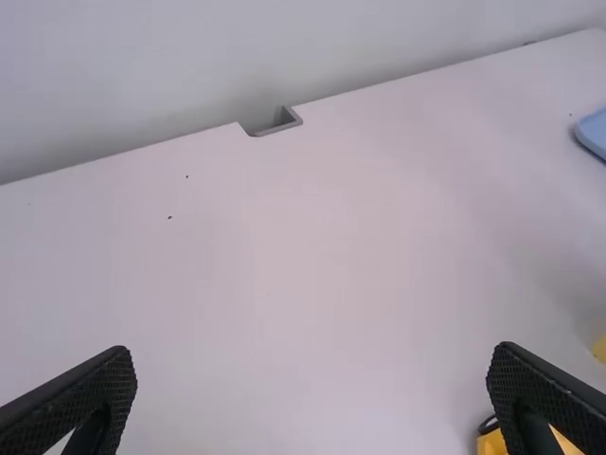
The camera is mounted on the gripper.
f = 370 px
[request] Find the distance between pixel column 519, row 242 and the camera. Report lengths in metres.
[reply] 0.355
[request] what depth is pixel column 279, row 308 at
Report lengths in metres.
[reply] 0.273
[request] Of pixel column 396, row 149 and pixel column 106, row 336, is the latter farther from the camera? True or false?
[reply] false
[request] What's the camera's distance to pixel column 308, row 325? Report lengths in metres.
[reply] 0.269
[request] Now determine: pixel column 214, row 373 or pixel column 474, row 189, which is farther from the camera?
[reply] pixel column 474, row 189
